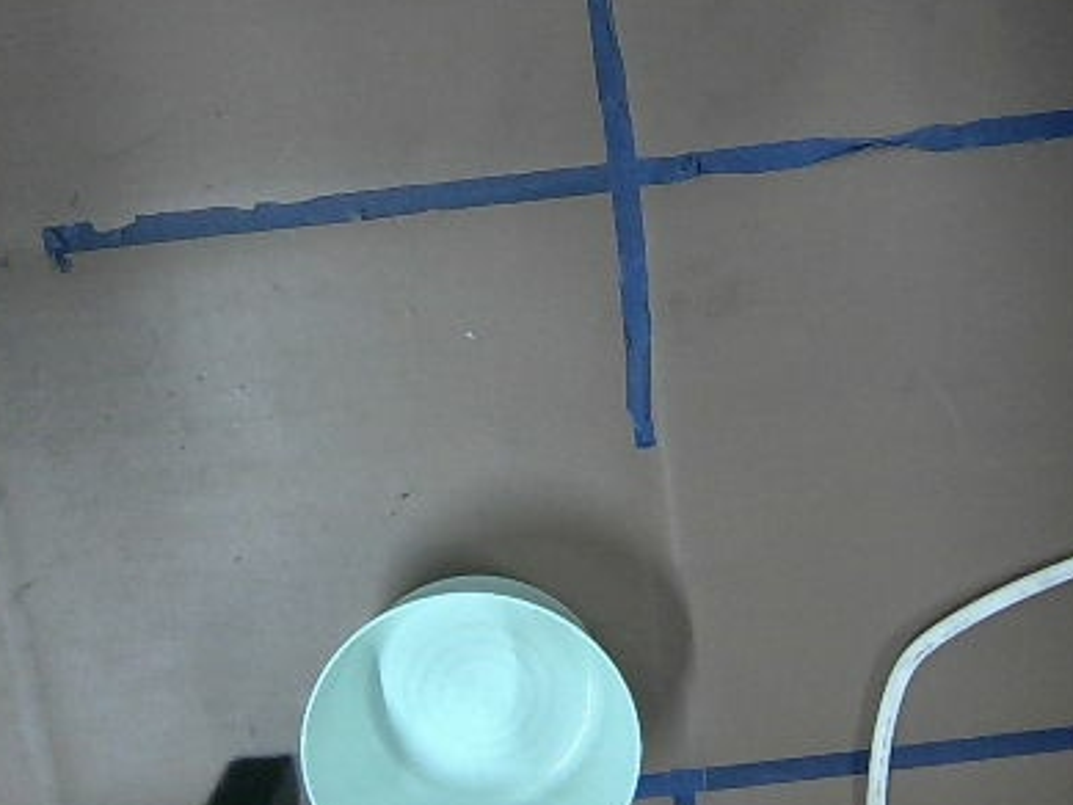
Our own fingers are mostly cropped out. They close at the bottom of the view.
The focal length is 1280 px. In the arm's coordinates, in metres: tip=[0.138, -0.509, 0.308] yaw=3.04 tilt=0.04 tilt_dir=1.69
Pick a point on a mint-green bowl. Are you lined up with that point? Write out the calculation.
Mint-green bowl: at (470, 745)
Where the gripper would land: (616, 365)
Gap right in the image ≈ -0.058 m
Gap up in the image ≈ -0.150 m
Image right, in the arm's axes = (cos(yaw), sin(yaw)) = (cos(3.04), sin(3.04)) = (-0.995, 0.101)
Image up, in the arm's axes = (-sin(yaw), cos(yaw)) = (-0.101, -0.995)
Move = gap right × image right + gap up × image up = -0.058 × (-0.995, 0.101) + (-0.150) × (-0.101, -0.995) = (0.073, 0.143) m
New position = tip + move = (0.138, -0.509) + (0.073, 0.143) = (0.211, -0.366) m
Distance to move = √(0.073² + 0.143²) = 0.161 m
Lined up (within 0.02 m)? 0.161 ≥ 0.02, so no
